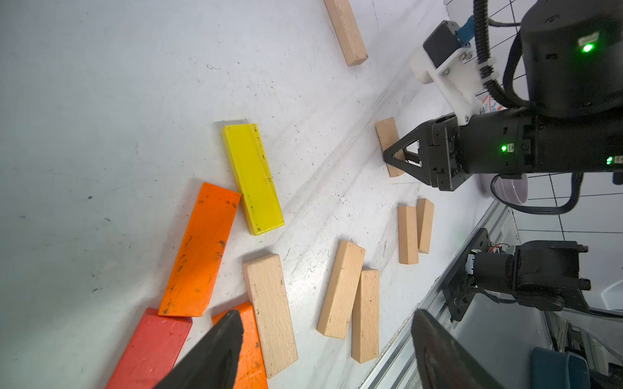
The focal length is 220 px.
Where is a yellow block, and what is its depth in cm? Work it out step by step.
Position in the image: (241, 136)
Edges: (236, 182), (270, 172)
Size in pixels = sqrt((270 - 236)^2 + (182 - 172)^2) = 35 px
True size: about 3.0 cm
Distance from the camera = focal length * true size / size in pixels = 220 * 3.0 / 35 = 18.9 cm
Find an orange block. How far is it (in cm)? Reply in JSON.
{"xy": [202, 249], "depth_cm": 16.0}
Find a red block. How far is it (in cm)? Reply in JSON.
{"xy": [158, 338], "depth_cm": 14.1}
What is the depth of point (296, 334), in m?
0.209
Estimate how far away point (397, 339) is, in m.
0.291
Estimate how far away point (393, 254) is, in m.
0.302
